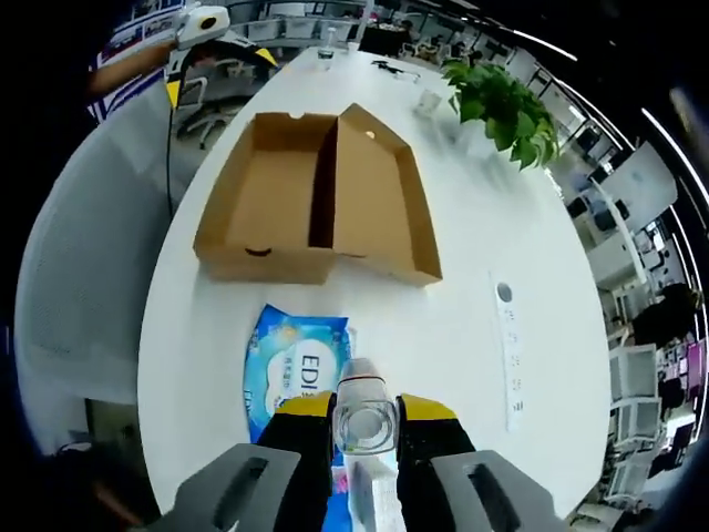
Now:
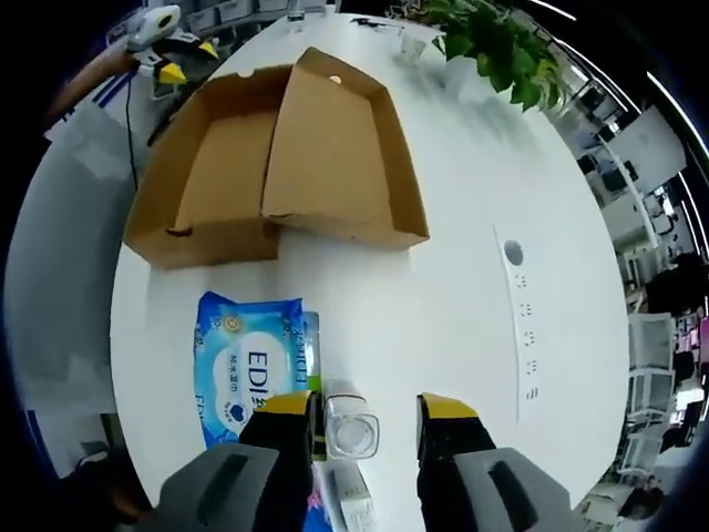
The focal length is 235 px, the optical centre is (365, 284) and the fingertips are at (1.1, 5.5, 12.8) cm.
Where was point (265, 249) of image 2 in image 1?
[320, 275]
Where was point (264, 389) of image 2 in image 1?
[314, 386]
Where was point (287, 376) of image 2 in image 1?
[334, 376]
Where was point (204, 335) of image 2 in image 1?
[260, 339]
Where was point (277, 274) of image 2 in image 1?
[325, 295]
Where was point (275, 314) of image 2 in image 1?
[326, 327]
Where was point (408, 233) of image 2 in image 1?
[426, 274]
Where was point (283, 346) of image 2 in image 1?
[332, 352]
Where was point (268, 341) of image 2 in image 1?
[320, 348]
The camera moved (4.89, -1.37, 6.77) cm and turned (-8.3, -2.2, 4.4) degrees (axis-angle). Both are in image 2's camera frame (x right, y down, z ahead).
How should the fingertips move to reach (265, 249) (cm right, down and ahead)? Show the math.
Match in image 1: (320, 275)
Lens distortion: too large to triangulate
Estimated depth ≈ 20.9 cm
Right of the camera ≈ -9.6 cm
Down from the camera ≈ -3.4 cm
Offset = (right, down, depth) - fingertips = (-9.6, -3.4, 20.9) - (1.1, 5.5, 12.8) = (-10.7, -8.9, 8.1) cm
Would closing now pinch that exact spot? no
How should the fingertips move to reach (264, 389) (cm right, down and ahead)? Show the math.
Match in image 1: (314, 386)
Lens distortion: too large to triangulate
Estimated depth ≈ 17.4 cm
Right of the camera ≈ -8.7 cm
Down from the camera ≈ 9.0 cm
Offset = (right, down, depth) - fingertips = (-8.7, 9.0, 17.4) - (1.1, 5.5, 12.8) = (-9.8, 3.5, 4.6) cm
Would closing now pinch that exact spot? no
